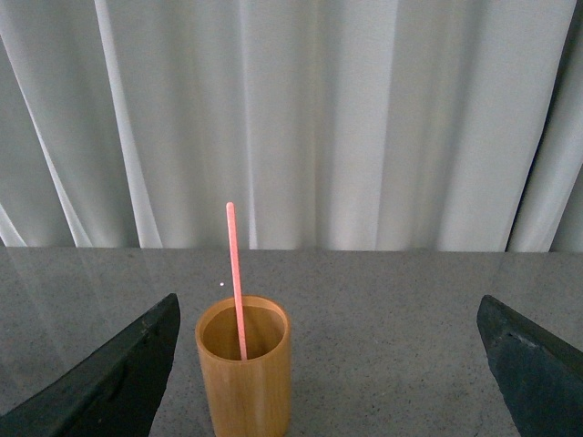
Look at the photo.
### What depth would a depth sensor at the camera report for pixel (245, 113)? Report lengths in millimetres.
526

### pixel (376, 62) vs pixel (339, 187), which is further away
pixel (339, 187)

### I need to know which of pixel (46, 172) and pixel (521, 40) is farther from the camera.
pixel (46, 172)

